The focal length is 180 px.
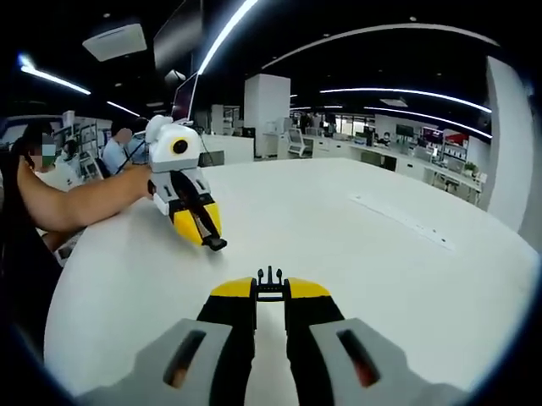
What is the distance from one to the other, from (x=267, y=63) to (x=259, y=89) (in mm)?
777

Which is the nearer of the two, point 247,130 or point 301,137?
point 301,137

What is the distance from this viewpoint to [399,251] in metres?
0.204

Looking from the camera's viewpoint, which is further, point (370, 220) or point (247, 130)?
point (247, 130)

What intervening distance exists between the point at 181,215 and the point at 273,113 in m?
4.932

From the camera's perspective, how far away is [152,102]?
396.0 centimetres

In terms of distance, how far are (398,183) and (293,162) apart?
17.81 inches

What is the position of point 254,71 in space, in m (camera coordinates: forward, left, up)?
(3.959, 0.444, 3.639)

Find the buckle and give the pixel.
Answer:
[270,278]

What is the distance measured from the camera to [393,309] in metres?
0.121

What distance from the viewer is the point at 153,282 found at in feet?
0.507

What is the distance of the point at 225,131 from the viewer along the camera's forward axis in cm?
533.0

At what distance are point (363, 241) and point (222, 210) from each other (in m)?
0.250

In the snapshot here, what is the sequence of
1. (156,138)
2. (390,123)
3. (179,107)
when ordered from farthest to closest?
(390,123) > (179,107) > (156,138)

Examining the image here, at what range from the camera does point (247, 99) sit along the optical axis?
181.91 inches

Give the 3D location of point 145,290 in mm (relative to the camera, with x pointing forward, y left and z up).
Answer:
(142, 138, -98)

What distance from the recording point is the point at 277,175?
21.81 inches

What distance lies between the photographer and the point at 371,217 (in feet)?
0.991
